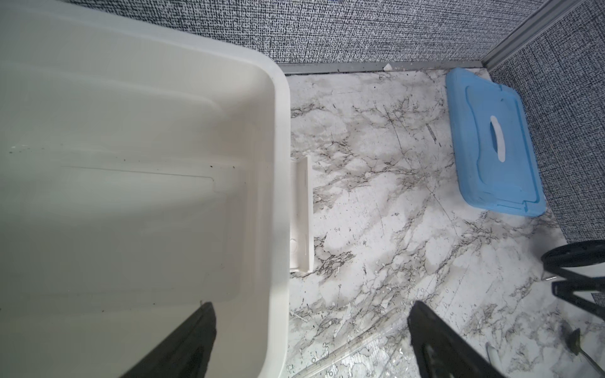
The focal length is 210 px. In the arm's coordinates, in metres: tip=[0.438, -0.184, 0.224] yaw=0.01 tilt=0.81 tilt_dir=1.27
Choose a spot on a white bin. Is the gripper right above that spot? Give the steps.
White bin: at (281, 131)
Going straight down, the gripper lands at: (288, 299)
Gap right in the picture ≈ -0.008 m
Gap up in the picture ≈ 0.113 m
Picture right, in the arm's axes = (cos(yaw), sin(yaw)) = (cos(0.01), sin(0.01)) = (1.000, 0.010)
Picture up, in the arm's axes = (-sin(yaw), cos(yaw)) = (-0.010, 1.000)
Move = gap right * picture right + gap up * picture up = -0.008 * (1.000, 0.010) + 0.113 * (-0.010, 1.000) = (-0.009, 0.113) m
Goal = tip + move = (0.438, -0.184) + (-0.009, 0.113) = (0.429, -0.071) m
Length of the move = sqrt((-0.009)^2 + 0.113^2) = 0.113 m
Lined up (within 0.02 m)? 0.113 >= 0.02, so no
